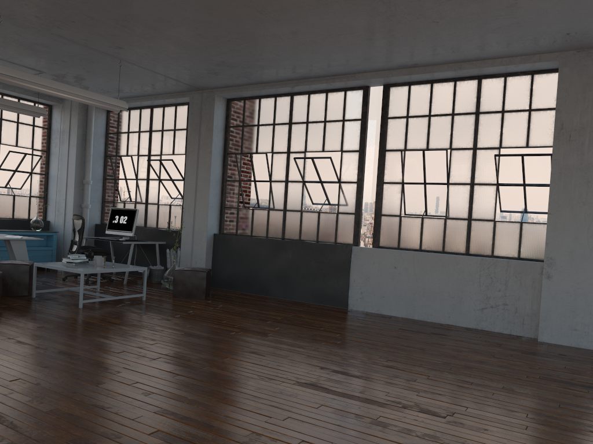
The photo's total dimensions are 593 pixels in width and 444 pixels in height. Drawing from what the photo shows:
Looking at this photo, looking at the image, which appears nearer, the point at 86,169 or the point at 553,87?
the point at 553,87

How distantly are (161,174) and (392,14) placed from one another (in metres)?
5.57

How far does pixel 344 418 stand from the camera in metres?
3.11

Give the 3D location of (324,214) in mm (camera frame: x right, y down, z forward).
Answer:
(409, -321, 7638)

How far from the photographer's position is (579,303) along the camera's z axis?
18.4 ft

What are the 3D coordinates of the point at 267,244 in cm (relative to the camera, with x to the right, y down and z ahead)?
(-45, 12, 797)

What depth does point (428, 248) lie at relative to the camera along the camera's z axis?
681 cm

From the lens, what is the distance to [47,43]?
656 cm

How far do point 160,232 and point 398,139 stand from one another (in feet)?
15.0

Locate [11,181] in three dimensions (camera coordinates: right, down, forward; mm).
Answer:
(-5390, -1042, 9702)

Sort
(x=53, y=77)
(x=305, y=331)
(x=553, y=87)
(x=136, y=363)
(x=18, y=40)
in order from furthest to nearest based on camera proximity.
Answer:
(x=53, y=77), (x=18, y=40), (x=553, y=87), (x=305, y=331), (x=136, y=363)

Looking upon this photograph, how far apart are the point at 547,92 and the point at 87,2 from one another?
5214 mm

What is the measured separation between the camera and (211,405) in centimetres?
318

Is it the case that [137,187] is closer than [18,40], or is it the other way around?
[18,40]

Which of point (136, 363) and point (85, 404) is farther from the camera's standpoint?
point (136, 363)

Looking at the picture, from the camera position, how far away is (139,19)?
558 centimetres

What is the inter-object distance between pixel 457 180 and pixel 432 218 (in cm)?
58

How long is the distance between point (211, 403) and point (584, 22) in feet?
15.8

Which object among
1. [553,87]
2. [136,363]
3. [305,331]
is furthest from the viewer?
[553,87]

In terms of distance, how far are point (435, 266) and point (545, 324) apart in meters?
1.44

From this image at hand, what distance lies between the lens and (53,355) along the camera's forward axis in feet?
13.2

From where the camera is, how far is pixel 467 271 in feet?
21.0

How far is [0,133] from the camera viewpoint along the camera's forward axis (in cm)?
927
